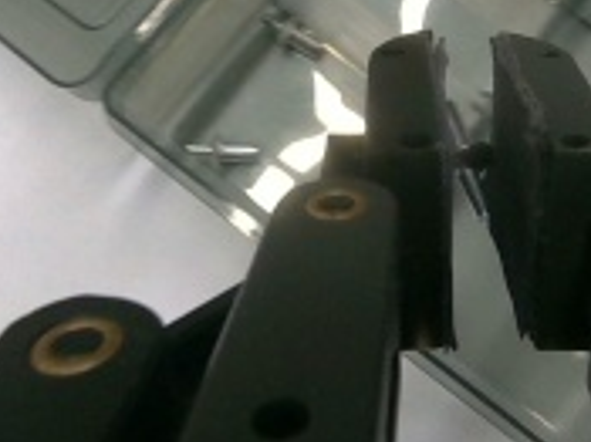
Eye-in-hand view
Q: Estimate how far pixel (433, 268) lies from pixel (258, 328) in the physical scene. Measure in inches.
A: 1.2
Q: Tell me how much more distant pixel (349, 35) is than pixel (558, 308). Measure in inches.
A: 3.4
Q: What distance is pixel (312, 15) from the camera at? Measure in inches.
A: 7.0
Q: From this vantage point, how far off is pixel (32, 274)? Measure in inches.
A: 7.7
Q: How far is pixel (32, 274) from pixel (349, 35)? Measure in inches.
A: 3.9
Q: How far from pixel (224, 173) is pixel (312, 15)? Measure in inches.
A: 1.8
Q: Please tell me the depth of pixel (224, 173) as seen from the camera. Measure in inches.
A: 7.6
